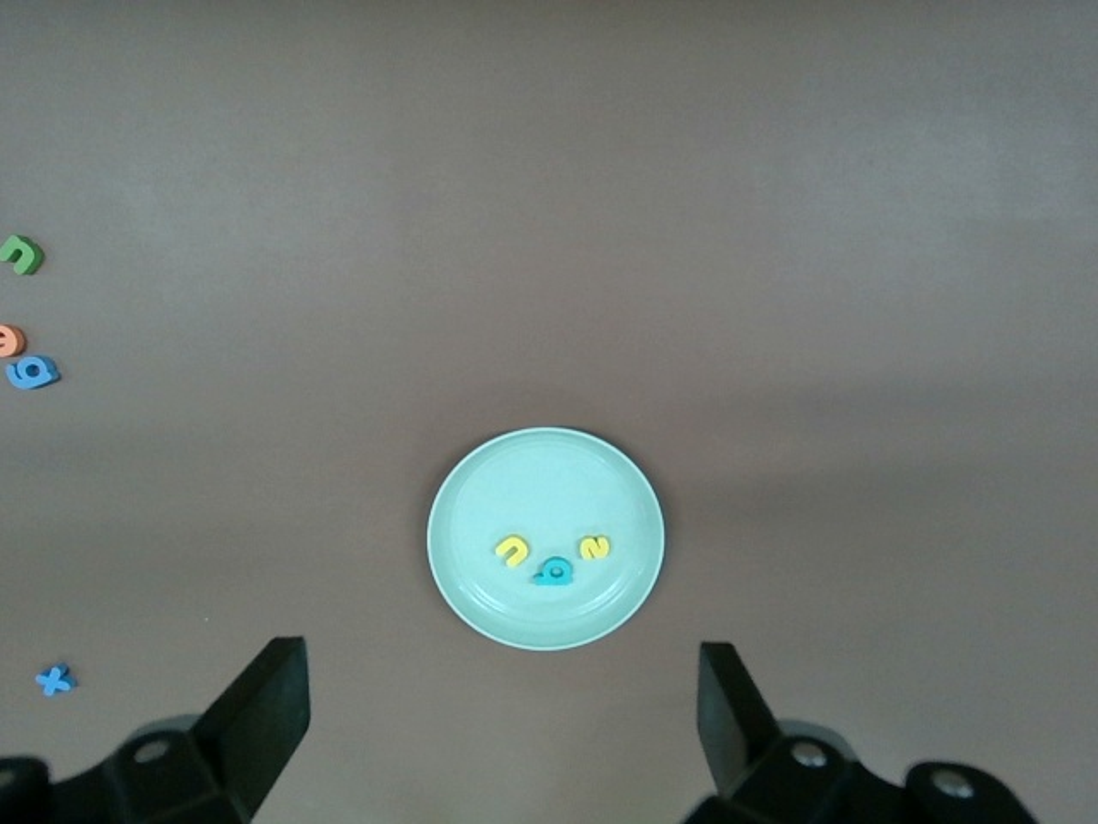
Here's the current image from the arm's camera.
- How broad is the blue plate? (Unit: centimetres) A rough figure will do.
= 20
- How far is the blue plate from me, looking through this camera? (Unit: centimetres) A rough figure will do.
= 57
